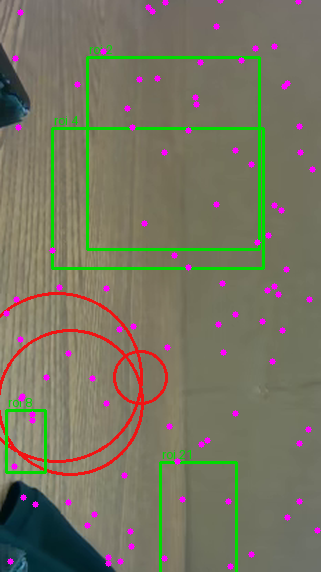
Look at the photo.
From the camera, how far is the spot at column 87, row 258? about 18.6 inches
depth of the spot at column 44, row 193 about 16.9 inches
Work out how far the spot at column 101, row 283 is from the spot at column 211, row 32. about 25.0 inches
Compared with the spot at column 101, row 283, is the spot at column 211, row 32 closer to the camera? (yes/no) no
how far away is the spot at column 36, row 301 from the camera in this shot about 15.3 inches
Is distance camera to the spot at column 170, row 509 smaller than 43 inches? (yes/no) yes
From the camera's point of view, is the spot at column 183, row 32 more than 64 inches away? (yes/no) no
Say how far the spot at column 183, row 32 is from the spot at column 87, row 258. about 25.9 inches
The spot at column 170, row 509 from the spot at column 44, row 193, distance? about 15.5 inches
